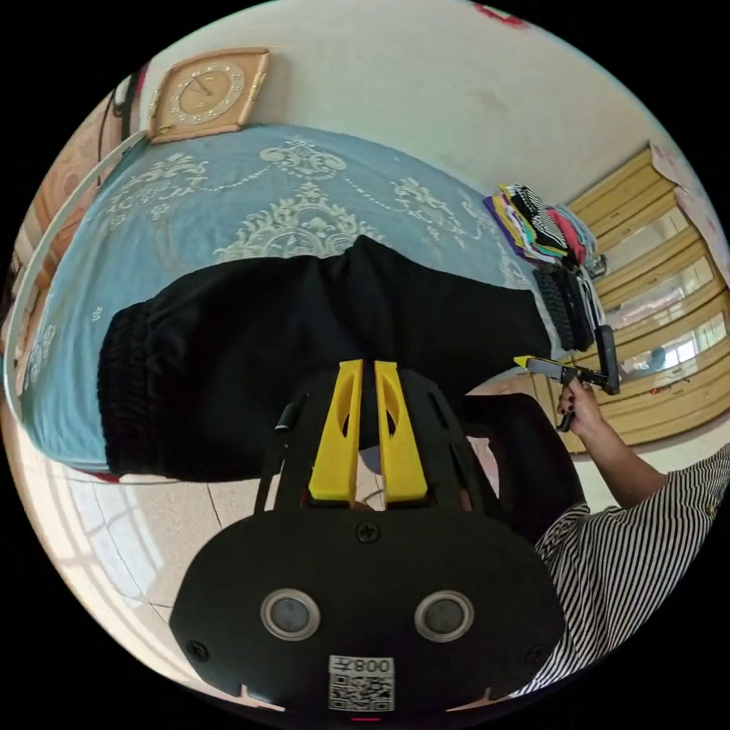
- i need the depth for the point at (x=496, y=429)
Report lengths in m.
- 0.477 meters
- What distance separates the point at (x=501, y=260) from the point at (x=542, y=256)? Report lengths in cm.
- 45.3 centimeters
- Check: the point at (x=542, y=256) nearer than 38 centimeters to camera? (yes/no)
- no
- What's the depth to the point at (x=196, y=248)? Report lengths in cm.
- 25.2 centimeters
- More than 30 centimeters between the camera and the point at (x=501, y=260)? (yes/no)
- yes
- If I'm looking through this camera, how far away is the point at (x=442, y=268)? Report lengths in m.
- 0.485 meters
